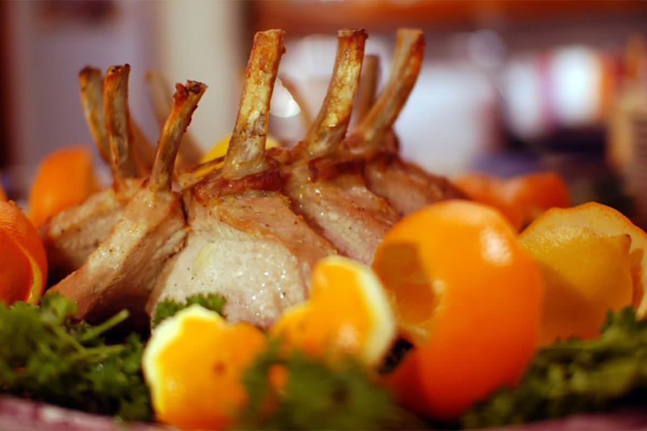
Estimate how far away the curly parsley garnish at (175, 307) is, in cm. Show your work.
Edge pixels: (153, 314), (226, 301)
Actual span ≈ 3.0 cm
Apparent span = √((226 - 153)² + (314 - 301)²) = 74 px
Focal length ≈ 1600 px
Depth = focal length × actual span / apparent span = 1600 × 3.0 / 74 = 64.9 cm
